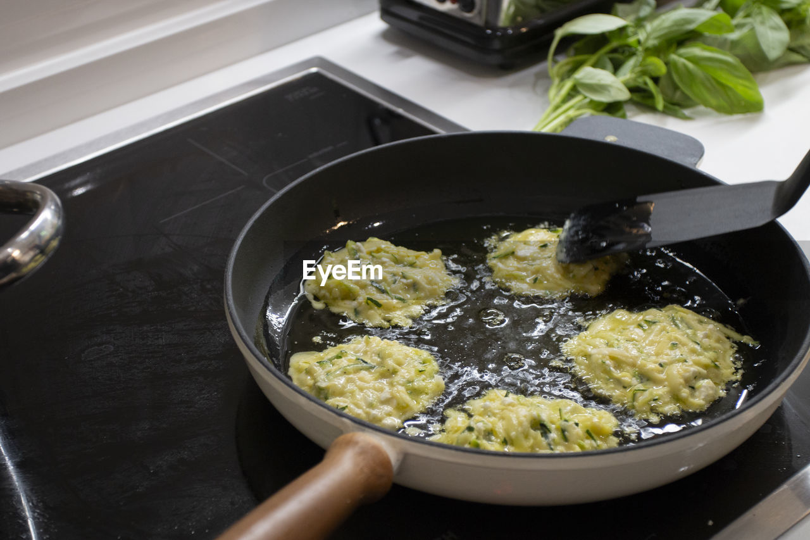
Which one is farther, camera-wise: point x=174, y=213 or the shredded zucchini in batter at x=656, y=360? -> Point x=174, y=213 is farther.
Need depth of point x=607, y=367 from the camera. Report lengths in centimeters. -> It's 57.6 centimetres away.
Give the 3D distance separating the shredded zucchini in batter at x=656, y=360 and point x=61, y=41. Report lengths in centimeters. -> Roughly 45.5 centimetres.
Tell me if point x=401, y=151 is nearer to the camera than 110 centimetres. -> Yes
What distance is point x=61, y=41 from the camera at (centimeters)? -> Around 78.0 centimetres.
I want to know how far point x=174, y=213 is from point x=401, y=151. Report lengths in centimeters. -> Looks like 14.5 centimetres.
